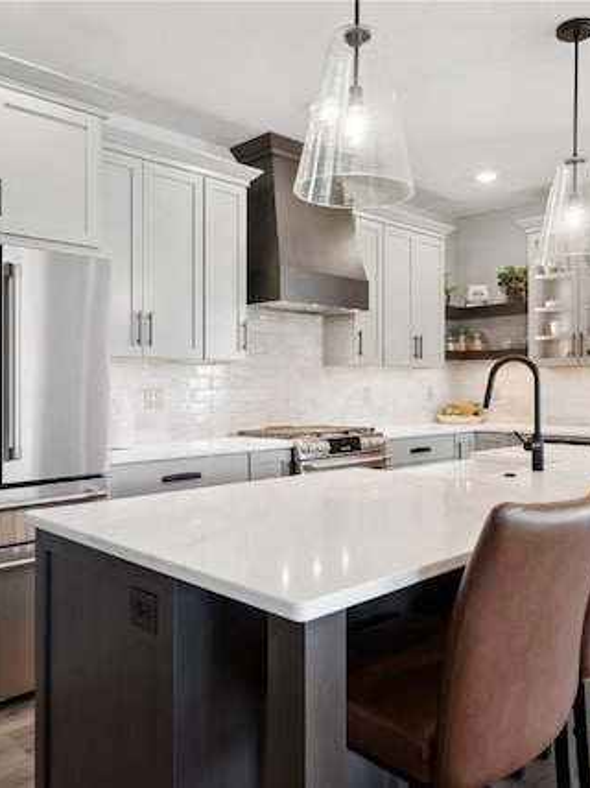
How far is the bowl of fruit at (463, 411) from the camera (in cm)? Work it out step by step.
Endpoints: (437, 412), (484, 412)
Physical size ≈ 38.8 cm
Size in the image = 484 - 437 = 47 px
Focal length ≈ 680 px
Distance from the camera = focal length * physical size / size in the image = 680 * 38.8 / 47 = 561.4 cm
